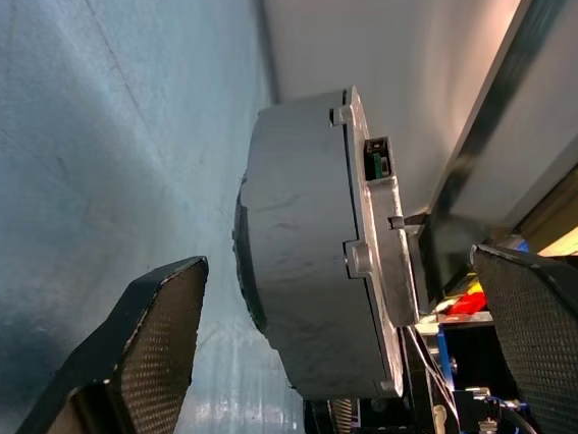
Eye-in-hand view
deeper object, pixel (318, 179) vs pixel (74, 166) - Pixel (74, 166)
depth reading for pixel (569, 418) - 0.067 m
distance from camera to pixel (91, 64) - 0.159 m
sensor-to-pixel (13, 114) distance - 0.116 m
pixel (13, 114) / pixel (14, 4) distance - 0.034 m
